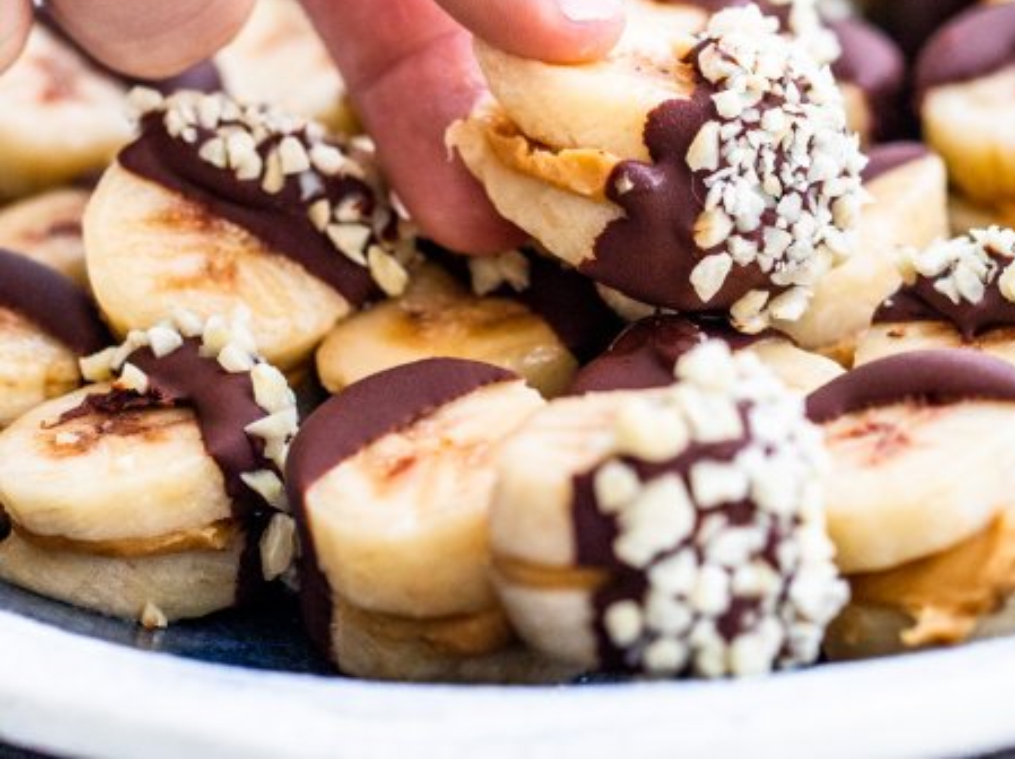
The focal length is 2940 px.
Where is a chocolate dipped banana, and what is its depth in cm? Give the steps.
Position in the image: (677, 163)
Edge pixels: (460, 123), (857, 199)
Span in pixels = sqrt((857 - 460)^2 + (199 - 123)^2) = 404 px
True span ≈ 3.7 cm
Distance = focal length * true span / span in pixels = 2940 * 3.7 / 404 = 26.9 cm
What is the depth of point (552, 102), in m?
0.27
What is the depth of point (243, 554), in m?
0.27
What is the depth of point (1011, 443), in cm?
24.8
